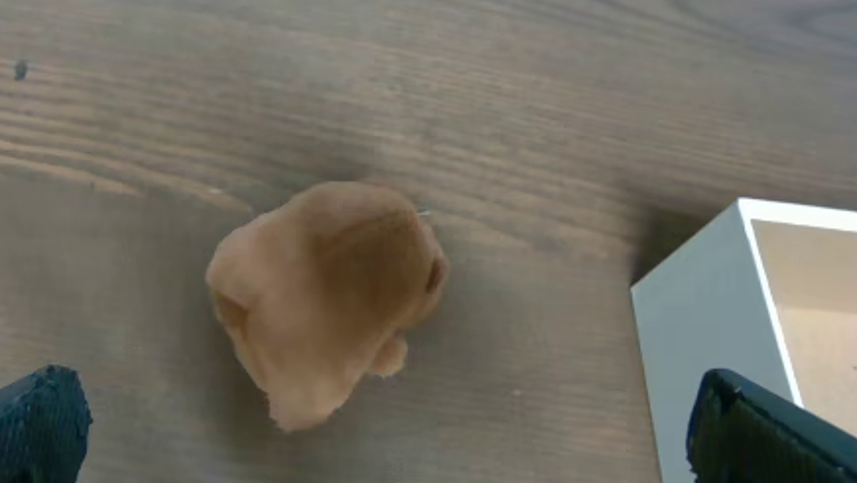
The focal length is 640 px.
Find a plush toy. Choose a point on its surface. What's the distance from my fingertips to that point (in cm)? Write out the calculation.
Where the fingertips would meet: at (371, 402), depth ≈ 9.5 cm
Plush toy: at (328, 273), depth ≈ 25.8 cm
Ahead = object depth - fingertip depth = 25.8 - 9.5 = 16.3 cm
Right of the fingertips ≈ -1.9 cm
Down from the fingertips ≈ 0.5 cm
Distance = sqrt(ahead^2 + right^2 + down^2) = sqrt(16.3^2 + (-1.9)^2 + 0.5^2) = 16.4 cm
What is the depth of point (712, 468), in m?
0.085
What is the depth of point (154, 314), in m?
0.318
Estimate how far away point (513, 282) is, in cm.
35.6
